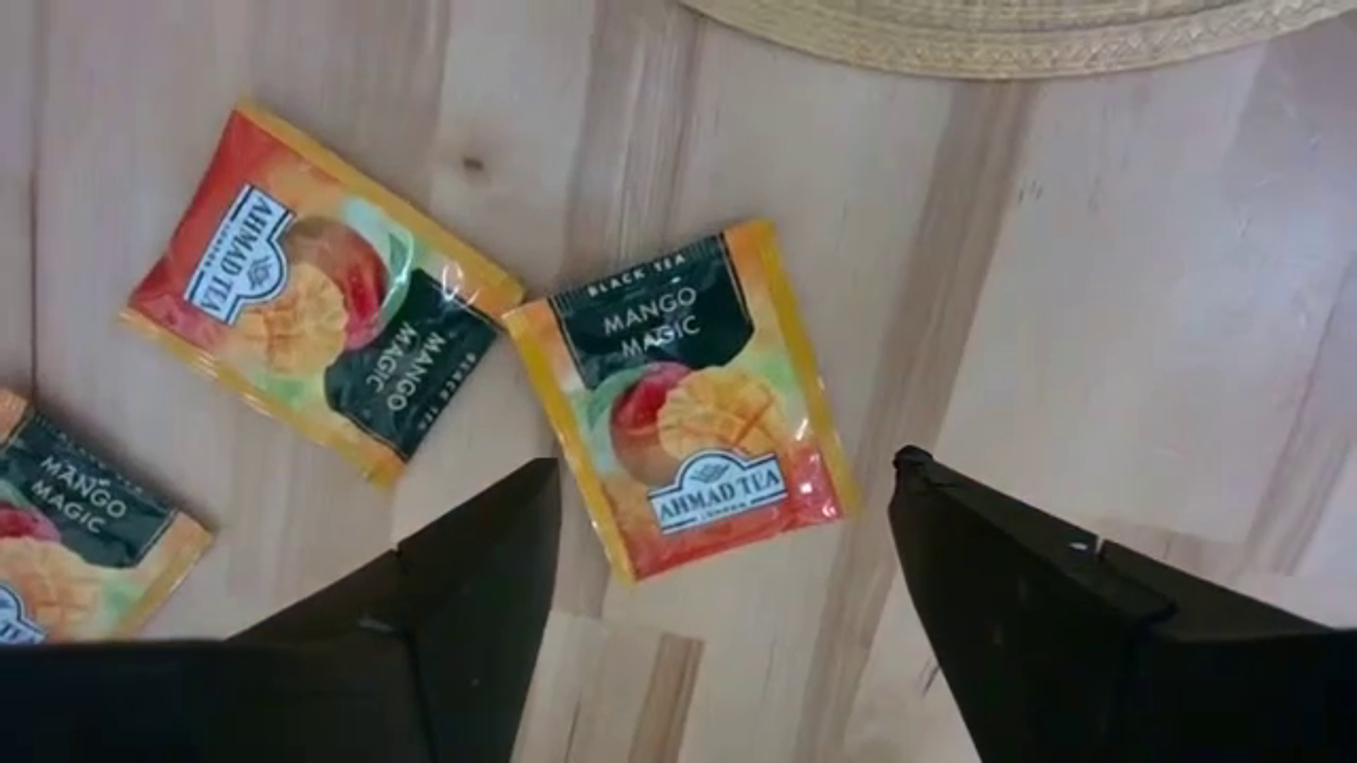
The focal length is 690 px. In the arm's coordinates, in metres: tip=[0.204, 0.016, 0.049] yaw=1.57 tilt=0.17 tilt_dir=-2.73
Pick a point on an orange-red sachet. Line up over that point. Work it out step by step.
Orange-red sachet: pixel (679, 399)
Going straight down, the gripper lands at: (734, 402)
Error right in the image ≈ -0.013 m
Error up in the image ≈ 0.001 m
Image right, in the arm's axes = (cos(yaw), sin(yaw)) = (cos(1.57), sin(1.57)) = (0.001, 1.000)
Image up, in the arm's axes = (-sin(yaw), cos(yaw)) = (-1.000, 0.001)
Move = error right × image right + error up × image up = -0.013 × (0.001, 1.000) + 0.001 × (-1.000, 0.001) = (-0.001, -0.013) m
Goal = tip + move = (0.204, 0.016) + (-0.001, -0.013) = (0.203, 0.003) m
Distance to move = √((-0.001)² + (-0.013)²) = 0.013 m
Already lined up (within 0.02 m)? 0.013 < 0.02, so yes
